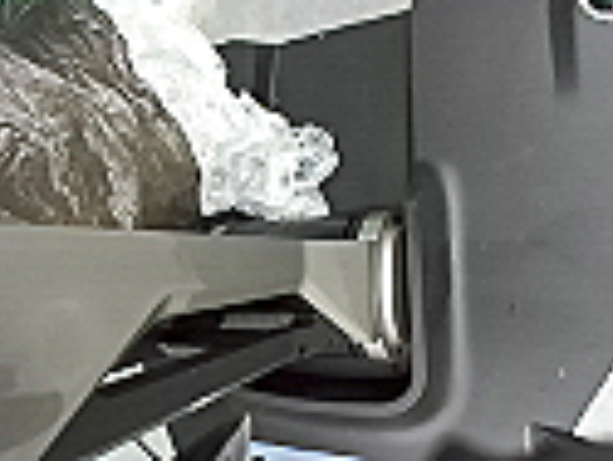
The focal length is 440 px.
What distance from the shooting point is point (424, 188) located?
385mm

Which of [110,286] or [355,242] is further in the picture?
[355,242]

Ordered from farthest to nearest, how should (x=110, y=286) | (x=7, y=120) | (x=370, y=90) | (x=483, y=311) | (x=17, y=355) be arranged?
(x=370, y=90)
(x=483, y=311)
(x=7, y=120)
(x=110, y=286)
(x=17, y=355)

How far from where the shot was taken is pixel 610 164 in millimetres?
396

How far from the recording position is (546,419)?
0.328m

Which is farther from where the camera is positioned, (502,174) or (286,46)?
(286,46)

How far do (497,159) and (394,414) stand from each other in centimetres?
26.2

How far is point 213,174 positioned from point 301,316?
0.566 ft

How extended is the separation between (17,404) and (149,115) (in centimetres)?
25.0

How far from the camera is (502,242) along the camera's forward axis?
387mm

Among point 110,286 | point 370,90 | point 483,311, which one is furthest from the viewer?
point 370,90

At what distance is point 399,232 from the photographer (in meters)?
0.337

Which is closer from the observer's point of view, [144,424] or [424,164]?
[144,424]

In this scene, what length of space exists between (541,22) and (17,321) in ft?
1.656

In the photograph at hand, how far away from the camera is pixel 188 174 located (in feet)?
1.118

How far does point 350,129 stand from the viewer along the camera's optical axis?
47.5 centimetres

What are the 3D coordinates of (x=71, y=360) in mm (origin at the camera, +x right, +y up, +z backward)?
(-67, -37, -130)

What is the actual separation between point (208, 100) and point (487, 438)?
349mm

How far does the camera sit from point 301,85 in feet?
1.738

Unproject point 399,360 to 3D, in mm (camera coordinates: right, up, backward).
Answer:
(76, -106, -359)

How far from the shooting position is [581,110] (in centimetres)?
41.4

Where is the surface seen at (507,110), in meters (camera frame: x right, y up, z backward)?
(0.204, 0.122, -0.440)

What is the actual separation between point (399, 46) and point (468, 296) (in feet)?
0.932
